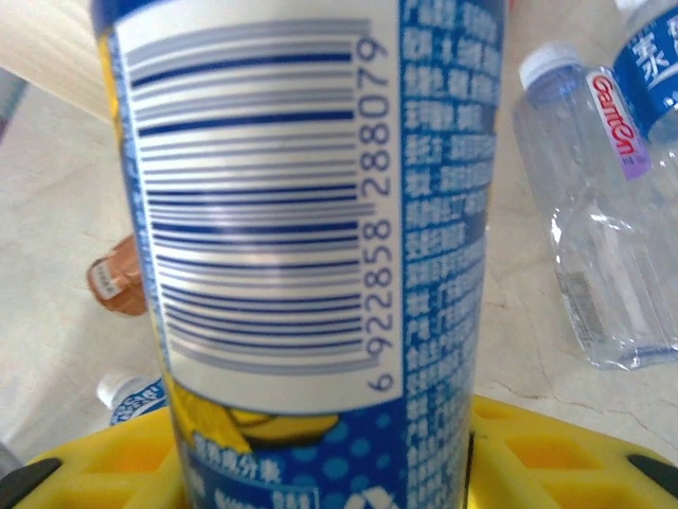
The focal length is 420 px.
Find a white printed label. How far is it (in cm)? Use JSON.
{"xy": [267, 121], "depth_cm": 4.6}
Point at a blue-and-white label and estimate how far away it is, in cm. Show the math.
Position in the image: (646, 66)
Edges: (646, 27), (646, 136)
Size in the image = 136 - 27 = 109 px
Actual size ≈ 5.3 cm
Distance from the camera = focal length * actual size / size in the image = 420 * 5.3 / 109 = 20.4 cm
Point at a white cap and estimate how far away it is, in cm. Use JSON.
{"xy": [554, 55], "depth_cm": 23.5}
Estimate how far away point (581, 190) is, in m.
0.210
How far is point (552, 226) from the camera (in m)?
0.222
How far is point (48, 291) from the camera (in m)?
0.421
